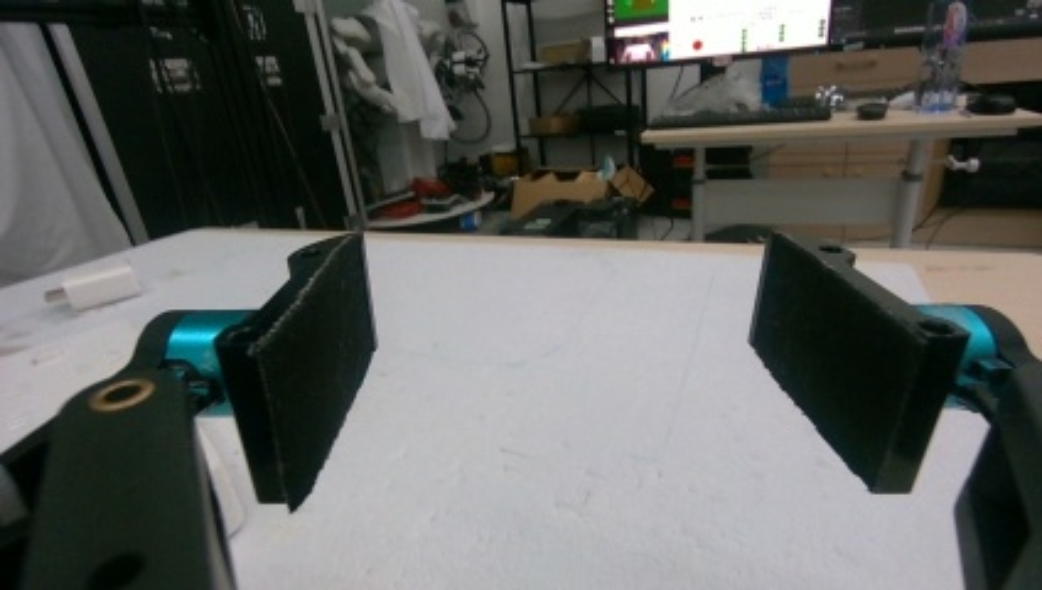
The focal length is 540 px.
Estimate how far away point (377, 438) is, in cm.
24.6
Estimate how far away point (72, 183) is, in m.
1.503
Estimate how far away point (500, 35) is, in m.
3.308
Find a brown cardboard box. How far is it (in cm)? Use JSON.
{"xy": [549, 185], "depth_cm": 260.2}
